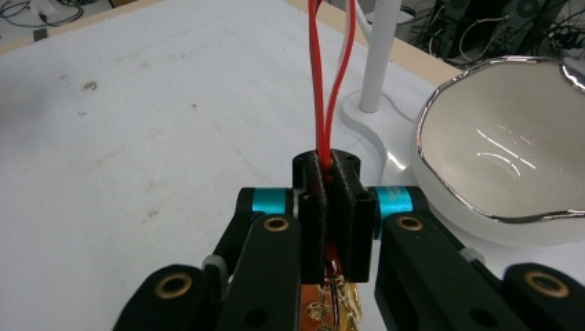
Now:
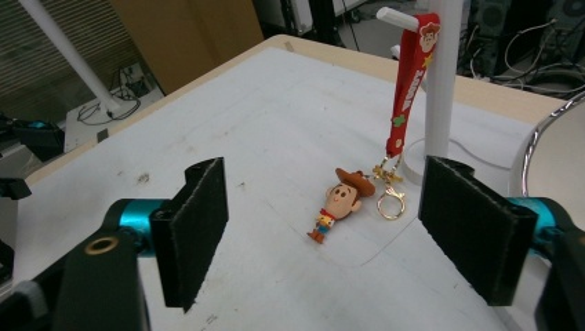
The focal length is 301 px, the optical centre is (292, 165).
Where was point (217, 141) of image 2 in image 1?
[173, 62]
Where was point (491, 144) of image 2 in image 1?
[415, 104]
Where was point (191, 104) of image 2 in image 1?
[148, 19]
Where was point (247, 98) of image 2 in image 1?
[209, 25]
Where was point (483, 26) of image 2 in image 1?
[448, 7]
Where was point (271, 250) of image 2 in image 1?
[213, 164]
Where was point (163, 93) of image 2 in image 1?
[111, 4]
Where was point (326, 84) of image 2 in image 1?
[288, 27]
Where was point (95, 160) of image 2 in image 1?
[33, 59]
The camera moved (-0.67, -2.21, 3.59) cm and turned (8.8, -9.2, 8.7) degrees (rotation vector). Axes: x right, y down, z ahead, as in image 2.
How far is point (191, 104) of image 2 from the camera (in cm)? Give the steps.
In image 1: (148, 19)
Lens distortion: small
Corrected for the turn = (148, 19) rotated by (-8.8, 9.2, -8.7) degrees = (195, 96)
Parallax in y = 96 - 104 = -8 px, too small to triangulate
Depth by eye: about 52.7 cm
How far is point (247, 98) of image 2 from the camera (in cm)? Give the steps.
In image 1: (209, 25)
Lens distortion: small
Corrected for the turn = (209, 25) rotated by (-8.8, 9.2, -8.7) degrees = (247, 91)
Parallax in y = 91 - 98 = -7 px, too small to triangulate
Depth by eye: about 48.5 cm
